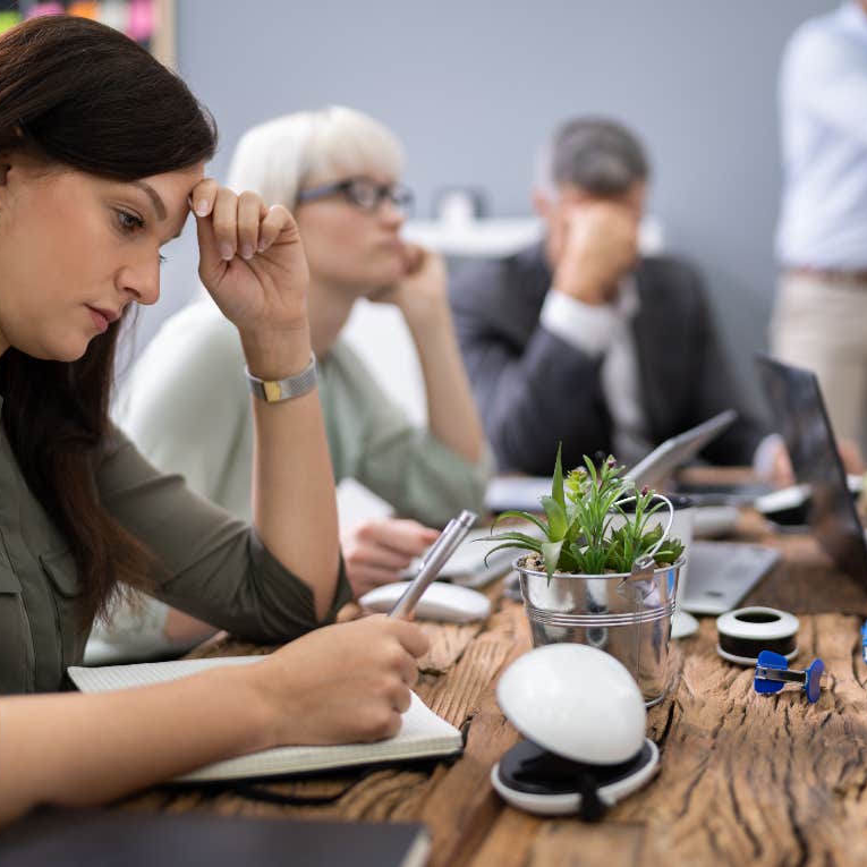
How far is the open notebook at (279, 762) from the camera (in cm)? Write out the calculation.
Edge pixels: (69, 669), (464, 743)
Physical size across the view ≈ 24.1 cm
Size in the image = √((464 − 69)² + (743 − 669)²) = 402 px
Focal length ≈ 1150 px
Distance = focal length × physical size ÷ size in the image = 1150 × 24.1 ÷ 402 = 68.9 cm
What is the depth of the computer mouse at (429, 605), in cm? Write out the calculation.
Edge pixels: (360, 598), (491, 614)
Physical size across the view ≈ 12.1 cm
Size in the image = √((491 − 360)² + (614 − 598)²) = 132 px
Distance = focal length × physical size ÷ size in the image = 1150 × 12.1 ÷ 132 = 105.4 cm
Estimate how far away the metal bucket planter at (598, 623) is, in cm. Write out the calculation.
Edge pixels: (516, 573), (682, 573)
Physical size across the view ≈ 11.1 cm
Size in the image = 682 − 516 = 166 px
Distance = focal length × physical size ÷ size in the image = 1150 × 11.1 ÷ 166 = 76.9 cm
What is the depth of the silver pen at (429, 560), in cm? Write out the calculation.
Edge pixels: (468, 511), (396, 618)
Physical size across the view ≈ 9.1 cm
Size in the image = √((468 − 396)² + (618 − 511)²) = 129 px
Distance = focal length × physical size ÷ size in the image = 1150 × 9.1 ÷ 129 = 81.1 cm
